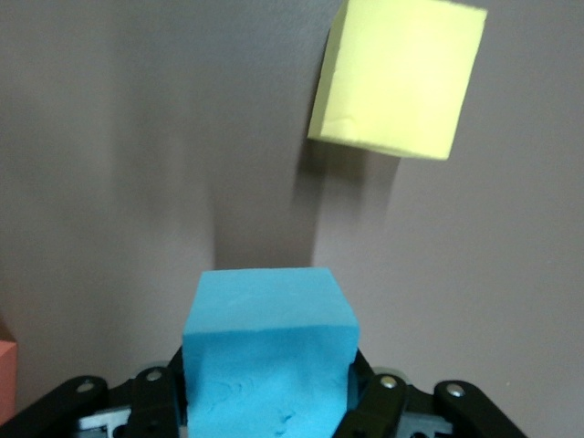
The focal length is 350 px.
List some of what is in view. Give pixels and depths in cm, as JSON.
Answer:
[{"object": "blue block", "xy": [270, 351], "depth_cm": 11.6}]

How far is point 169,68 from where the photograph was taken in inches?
7.81

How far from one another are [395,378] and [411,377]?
0.510 ft

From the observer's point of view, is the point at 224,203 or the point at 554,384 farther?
the point at 554,384

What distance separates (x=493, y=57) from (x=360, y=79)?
4.50 inches

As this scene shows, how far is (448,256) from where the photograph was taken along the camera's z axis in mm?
234

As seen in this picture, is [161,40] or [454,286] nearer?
[161,40]

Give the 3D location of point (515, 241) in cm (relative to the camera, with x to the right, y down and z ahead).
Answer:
(14.7, 1.2, 23.5)

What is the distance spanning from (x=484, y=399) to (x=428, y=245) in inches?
5.41

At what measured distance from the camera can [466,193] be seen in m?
0.23

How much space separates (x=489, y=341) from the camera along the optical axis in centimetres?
25.0

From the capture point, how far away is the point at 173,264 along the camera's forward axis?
0.729 ft

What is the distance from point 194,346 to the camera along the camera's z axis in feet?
0.37

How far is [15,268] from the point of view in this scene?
216 millimetres

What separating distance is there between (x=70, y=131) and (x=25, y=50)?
0.152 feet

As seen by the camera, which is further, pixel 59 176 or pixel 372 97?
pixel 59 176

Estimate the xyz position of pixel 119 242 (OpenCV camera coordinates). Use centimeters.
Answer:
(-10.8, 1.2, 21.7)

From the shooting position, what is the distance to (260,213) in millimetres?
219
